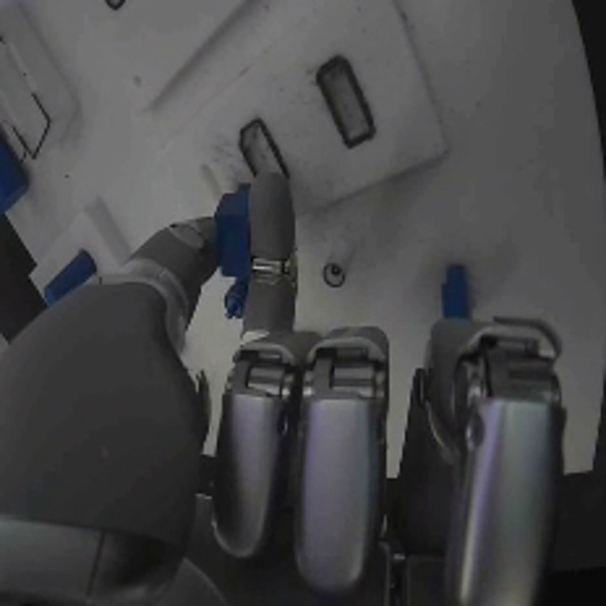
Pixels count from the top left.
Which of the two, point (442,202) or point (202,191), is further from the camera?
point (202,191)
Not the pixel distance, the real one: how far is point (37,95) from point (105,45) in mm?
around 52 millimeters
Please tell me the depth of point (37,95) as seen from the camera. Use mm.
around 135 millimeters
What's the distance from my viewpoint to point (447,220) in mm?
around 131 millimeters
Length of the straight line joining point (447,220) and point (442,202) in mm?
around 6 millimeters
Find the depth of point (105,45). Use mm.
around 123 millimeters
